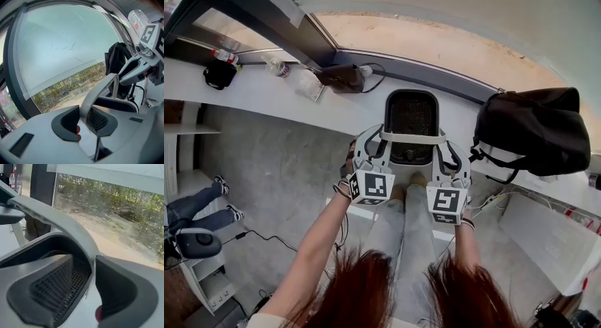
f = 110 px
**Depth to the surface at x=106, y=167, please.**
306 mm

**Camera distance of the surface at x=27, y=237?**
546 mm

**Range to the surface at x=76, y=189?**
458 mm

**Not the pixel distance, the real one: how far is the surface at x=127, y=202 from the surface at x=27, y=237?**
513 mm

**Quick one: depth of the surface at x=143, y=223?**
340 mm

